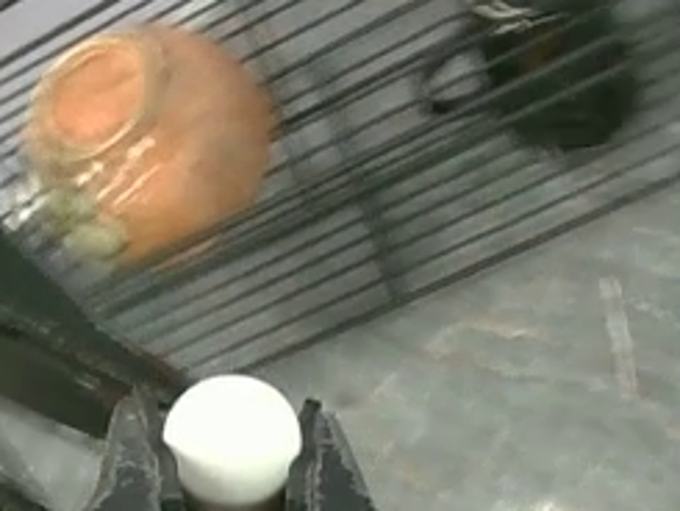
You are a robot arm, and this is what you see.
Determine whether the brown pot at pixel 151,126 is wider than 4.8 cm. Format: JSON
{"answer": true}
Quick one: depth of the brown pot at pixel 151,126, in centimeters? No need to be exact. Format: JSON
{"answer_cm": 50}
